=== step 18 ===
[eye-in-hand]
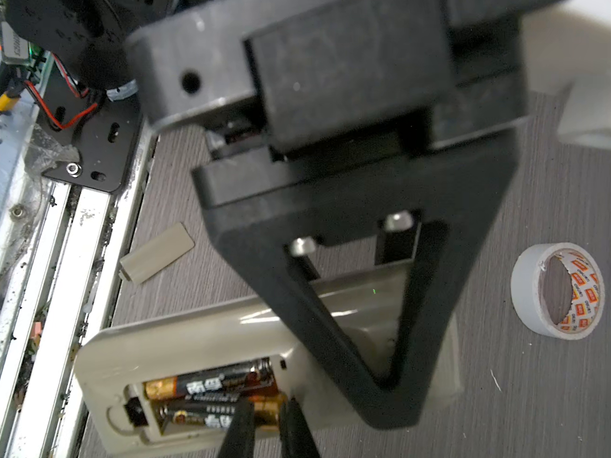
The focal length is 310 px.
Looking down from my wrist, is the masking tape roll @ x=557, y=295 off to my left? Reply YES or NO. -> NO
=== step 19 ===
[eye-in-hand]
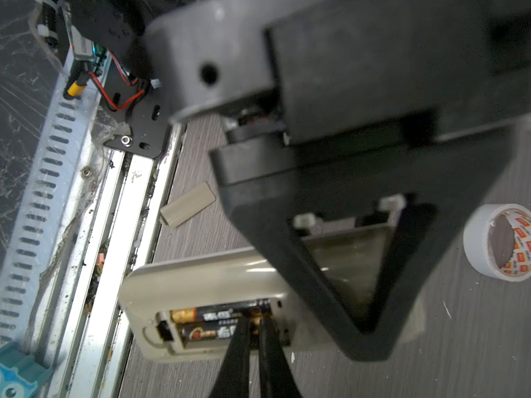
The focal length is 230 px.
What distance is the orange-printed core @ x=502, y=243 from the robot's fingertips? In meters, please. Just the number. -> 0.405
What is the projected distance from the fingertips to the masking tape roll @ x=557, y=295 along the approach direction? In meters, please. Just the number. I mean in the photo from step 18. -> 0.218
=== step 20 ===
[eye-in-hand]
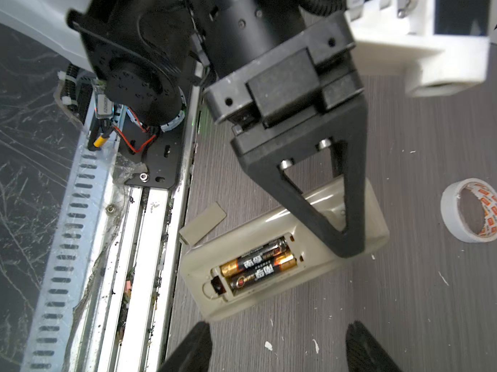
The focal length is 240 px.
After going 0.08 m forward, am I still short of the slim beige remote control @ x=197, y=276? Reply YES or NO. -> NO
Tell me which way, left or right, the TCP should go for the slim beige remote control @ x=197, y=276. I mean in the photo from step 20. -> left
